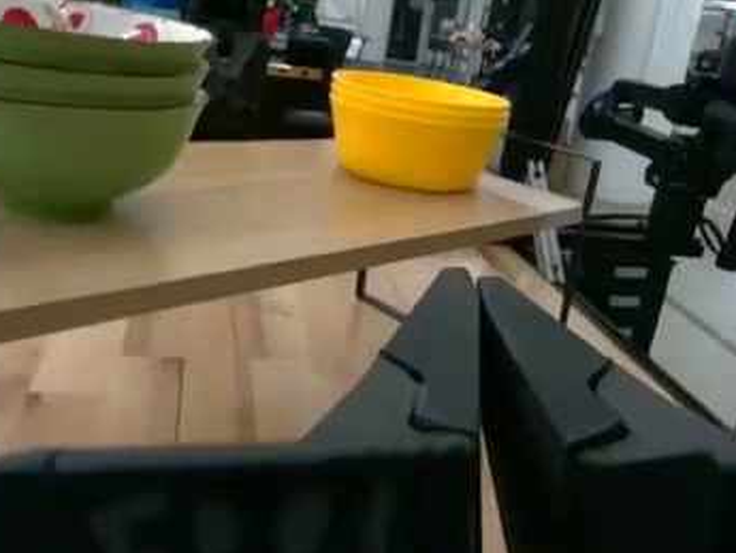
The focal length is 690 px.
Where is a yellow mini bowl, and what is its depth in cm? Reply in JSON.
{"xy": [421, 154], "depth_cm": 44.7}
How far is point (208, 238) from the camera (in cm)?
30.7
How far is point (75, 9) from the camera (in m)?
0.334
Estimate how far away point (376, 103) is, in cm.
44.1
